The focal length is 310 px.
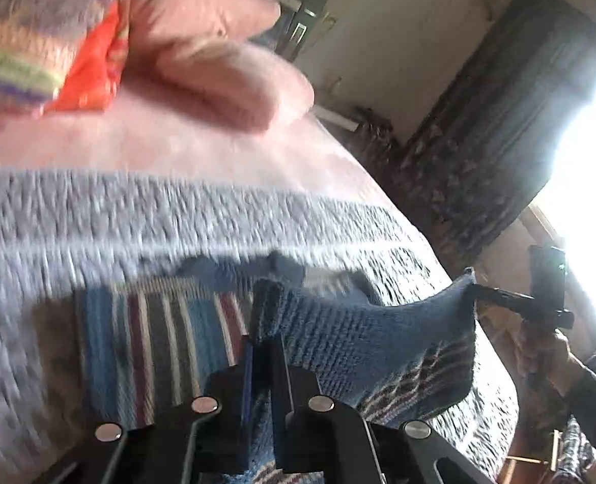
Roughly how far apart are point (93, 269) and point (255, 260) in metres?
0.233

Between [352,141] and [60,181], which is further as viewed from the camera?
[352,141]

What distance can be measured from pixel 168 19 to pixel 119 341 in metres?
0.740

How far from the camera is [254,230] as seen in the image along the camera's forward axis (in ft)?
1.692

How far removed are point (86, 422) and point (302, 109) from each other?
37.87 inches

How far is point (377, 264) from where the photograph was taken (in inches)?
26.52

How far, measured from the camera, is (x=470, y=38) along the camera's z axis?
6.504ft

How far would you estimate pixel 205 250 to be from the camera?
0.419 metres

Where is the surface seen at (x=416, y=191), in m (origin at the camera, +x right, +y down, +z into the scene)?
(1.046, -0.451, 2.584)

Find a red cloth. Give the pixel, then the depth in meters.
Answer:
(91, 64), 0.443 meters

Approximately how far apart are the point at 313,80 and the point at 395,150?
1048 mm

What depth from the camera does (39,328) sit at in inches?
8.36

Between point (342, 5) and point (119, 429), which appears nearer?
point (119, 429)

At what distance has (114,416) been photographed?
203 millimetres

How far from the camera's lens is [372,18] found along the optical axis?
165.6 centimetres

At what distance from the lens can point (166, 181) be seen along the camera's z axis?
0.471 meters

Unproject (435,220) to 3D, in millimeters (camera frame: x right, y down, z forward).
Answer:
(1170, -192, 2459)

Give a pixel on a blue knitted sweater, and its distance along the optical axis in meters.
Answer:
(158, 339), 0.284 meters

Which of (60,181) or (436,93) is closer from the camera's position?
(60,181)

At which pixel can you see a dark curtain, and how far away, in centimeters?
[488,145], 208.6 centimeters
